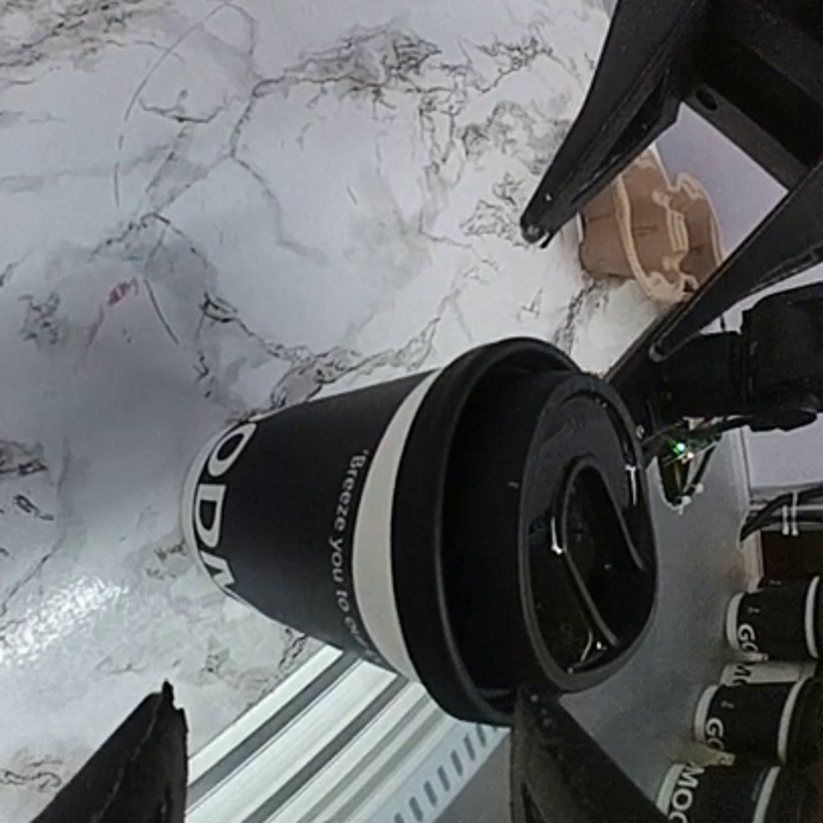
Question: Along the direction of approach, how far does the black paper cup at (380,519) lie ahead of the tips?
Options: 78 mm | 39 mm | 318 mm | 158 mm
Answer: 39 mm

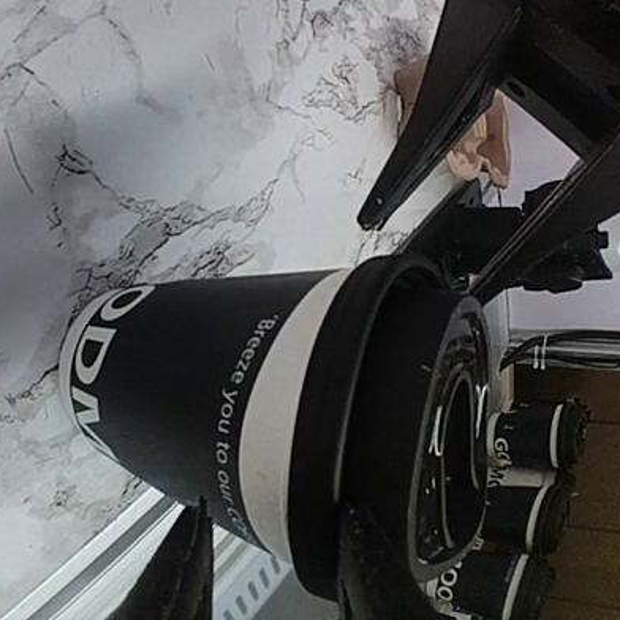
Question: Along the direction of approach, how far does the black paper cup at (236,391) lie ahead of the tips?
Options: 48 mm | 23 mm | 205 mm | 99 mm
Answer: 23 mm

